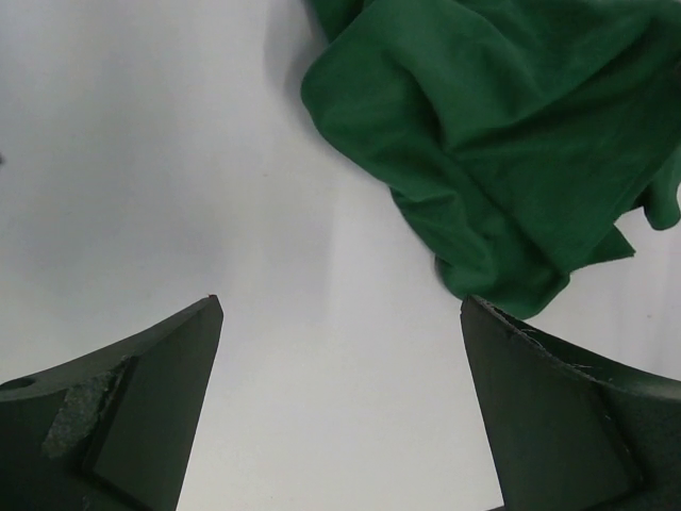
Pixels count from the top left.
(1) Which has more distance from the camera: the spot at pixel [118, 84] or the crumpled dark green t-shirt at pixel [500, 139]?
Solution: crumpled dark green t-shirt at pixel [500, 139]
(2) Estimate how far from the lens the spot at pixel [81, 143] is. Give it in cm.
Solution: 20.2
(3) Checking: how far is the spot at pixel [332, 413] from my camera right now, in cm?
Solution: 27.1
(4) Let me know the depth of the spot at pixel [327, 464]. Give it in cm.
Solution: 27.2
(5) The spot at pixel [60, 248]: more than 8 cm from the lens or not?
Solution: Yes.
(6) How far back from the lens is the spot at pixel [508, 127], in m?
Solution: 0.251
